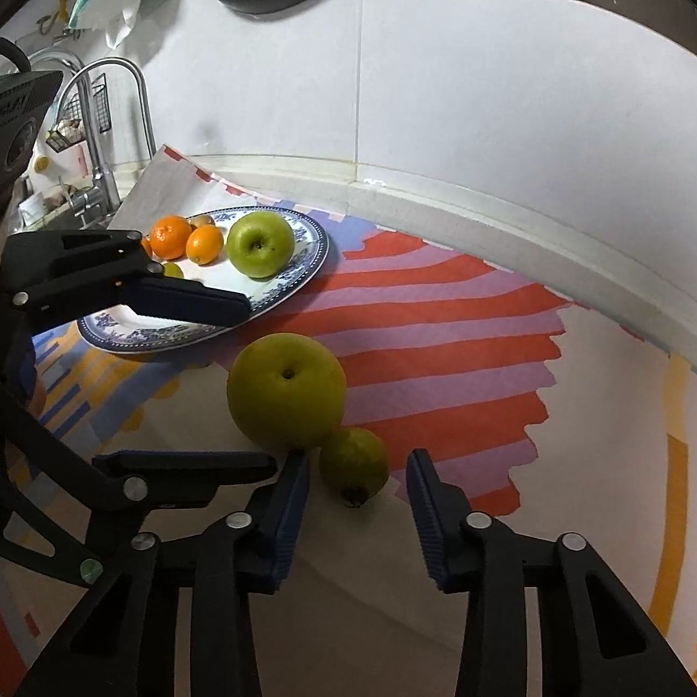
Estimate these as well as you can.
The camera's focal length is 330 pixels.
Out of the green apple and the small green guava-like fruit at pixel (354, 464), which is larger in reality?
The green apple.

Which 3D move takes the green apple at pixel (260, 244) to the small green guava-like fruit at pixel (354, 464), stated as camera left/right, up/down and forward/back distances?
65 millimetres to the right; 118 millimetres down; 92 millimetres back.

